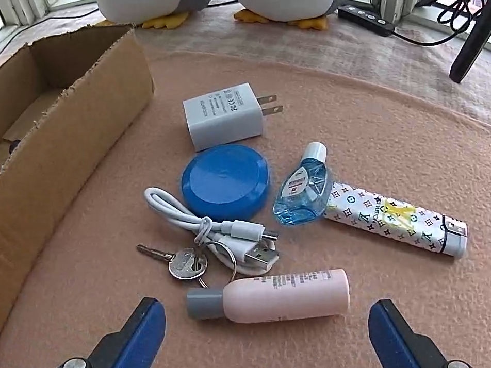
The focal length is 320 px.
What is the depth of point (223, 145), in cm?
18.4
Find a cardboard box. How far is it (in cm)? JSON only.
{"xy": [70, 91], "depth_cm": 14.5}
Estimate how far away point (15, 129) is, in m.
0.231
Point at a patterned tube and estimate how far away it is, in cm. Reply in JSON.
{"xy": [388, 216], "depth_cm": 15.6}
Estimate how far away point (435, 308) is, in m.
0.139
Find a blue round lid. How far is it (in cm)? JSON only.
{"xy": [225, 184], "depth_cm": 16.8}
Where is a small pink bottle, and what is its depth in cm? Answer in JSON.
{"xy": [316, 293], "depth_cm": 13.0}
